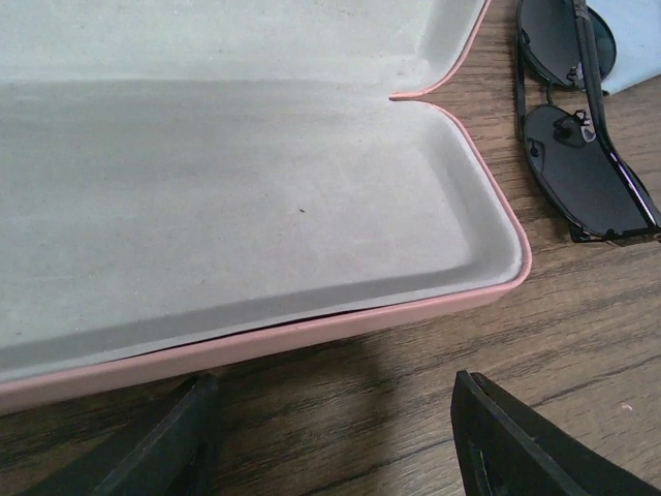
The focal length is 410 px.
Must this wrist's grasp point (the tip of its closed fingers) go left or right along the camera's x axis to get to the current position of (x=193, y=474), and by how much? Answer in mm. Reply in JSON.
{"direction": "left", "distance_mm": 31}

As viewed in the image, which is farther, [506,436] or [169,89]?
[169,89]

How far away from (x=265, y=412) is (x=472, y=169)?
9.4 cm

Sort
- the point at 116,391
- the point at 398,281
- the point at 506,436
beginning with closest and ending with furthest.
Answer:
the point at 506,436
the point at 116,391
the point at 398,281

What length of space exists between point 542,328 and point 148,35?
144mm

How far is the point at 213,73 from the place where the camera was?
11.2 cm

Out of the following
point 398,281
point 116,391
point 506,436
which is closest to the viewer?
point 506,436

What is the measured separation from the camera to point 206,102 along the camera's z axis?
0.115 metres

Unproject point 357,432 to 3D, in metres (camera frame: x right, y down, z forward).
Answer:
(0.006, 0.047, 0.106)

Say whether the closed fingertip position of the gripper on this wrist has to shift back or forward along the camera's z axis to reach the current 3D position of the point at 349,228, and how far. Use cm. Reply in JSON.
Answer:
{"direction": "forward", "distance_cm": 2.4}

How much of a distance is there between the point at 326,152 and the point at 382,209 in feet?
0.082

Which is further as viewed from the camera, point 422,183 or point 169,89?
point 422,183

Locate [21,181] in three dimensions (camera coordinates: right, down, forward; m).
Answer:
(-0.078, -0.018, 0.100)

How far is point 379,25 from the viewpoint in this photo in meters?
0.115

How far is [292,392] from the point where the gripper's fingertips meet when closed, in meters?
0.015

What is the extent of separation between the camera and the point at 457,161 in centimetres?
13.0

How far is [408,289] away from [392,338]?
15mm

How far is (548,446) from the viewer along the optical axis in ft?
0.201

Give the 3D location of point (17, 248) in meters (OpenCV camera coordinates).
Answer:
(-0.076, -0.001, 0.095)

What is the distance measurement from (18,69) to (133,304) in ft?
0.215

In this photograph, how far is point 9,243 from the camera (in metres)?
0.095

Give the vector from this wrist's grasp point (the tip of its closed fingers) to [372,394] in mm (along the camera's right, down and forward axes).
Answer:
(10, 4, 15)

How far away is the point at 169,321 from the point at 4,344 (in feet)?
0.110

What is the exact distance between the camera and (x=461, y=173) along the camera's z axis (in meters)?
0.130

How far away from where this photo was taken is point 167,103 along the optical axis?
0.112 meters

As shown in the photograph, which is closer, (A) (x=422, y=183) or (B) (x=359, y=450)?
(B) (x=359, y=450)

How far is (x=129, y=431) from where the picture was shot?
0.067 meters
